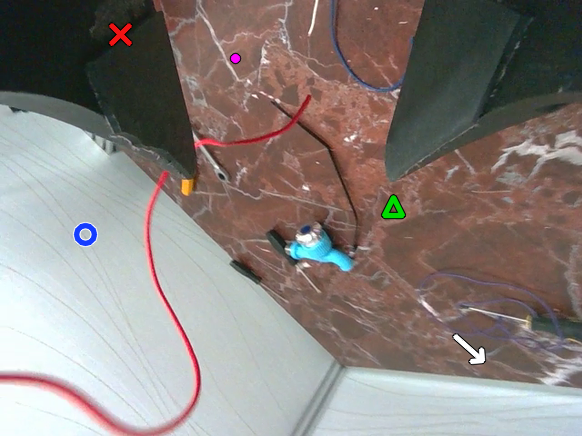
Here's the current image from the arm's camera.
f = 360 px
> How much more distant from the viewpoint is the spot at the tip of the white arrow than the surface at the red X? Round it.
Approximately 40 centimetres.
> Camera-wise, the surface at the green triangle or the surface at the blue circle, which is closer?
The surface at the green triangle.
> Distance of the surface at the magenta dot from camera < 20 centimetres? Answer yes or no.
No.
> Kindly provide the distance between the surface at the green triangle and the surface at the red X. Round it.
Approximately 35 centimetres.
